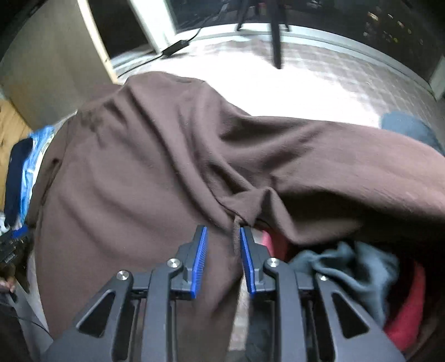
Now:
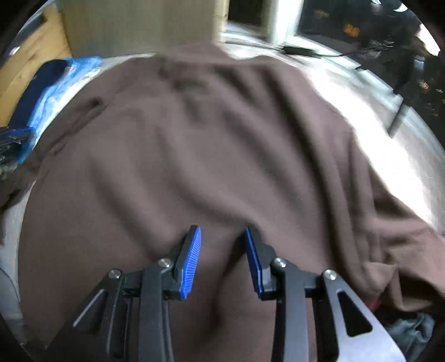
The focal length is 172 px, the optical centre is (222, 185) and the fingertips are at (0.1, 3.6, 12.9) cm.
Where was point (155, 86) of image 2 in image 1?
[81, 134]
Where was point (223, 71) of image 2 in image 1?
[108, 105]
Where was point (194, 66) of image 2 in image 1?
[94, 110]
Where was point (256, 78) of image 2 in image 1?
[125, 99]
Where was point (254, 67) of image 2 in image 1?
[122, 91]
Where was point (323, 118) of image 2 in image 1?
[164, 106]
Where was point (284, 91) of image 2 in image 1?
[138, 101]
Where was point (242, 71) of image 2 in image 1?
[116, 99]
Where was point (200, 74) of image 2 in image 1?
[98, 114]
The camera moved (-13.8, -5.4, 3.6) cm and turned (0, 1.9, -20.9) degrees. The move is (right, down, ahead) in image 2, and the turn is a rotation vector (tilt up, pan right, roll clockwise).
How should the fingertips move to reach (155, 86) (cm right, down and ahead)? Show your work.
Same point in image 1: (81, 134)
Lens distortion: too large to triangulate
Depth by eye ≈ 17.1 cm
Right of the camera ≈ -8.1 cm
Down from the camera ≈ -11.9 cm
From the fingertips = (right, down, depth) - fingertips = (-8.1, -11.9, 17.1) - (0.1, 3.6, 12.9) = (-8.2, -15.5, 4.2) cm
If I closed now, would that point be between the fingertips? no
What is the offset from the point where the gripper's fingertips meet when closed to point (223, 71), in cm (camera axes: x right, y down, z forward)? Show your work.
Same point in image 1: (108, 105)
Lens distortion: too large to triangulate
Depth by eye ≈ 16.4 cm
Right of the camera ≈ 0.1 cm
Down from the camera ≈ -12.9 cm
From the fingertips = (right, down, depth) - fingertips = (0.1, -12.9, 16.4) - (0.1, 3.6, 12.9) = (0.0, -16.5, 3.5) cm
If I closed now, would that point be between the fingertips? no
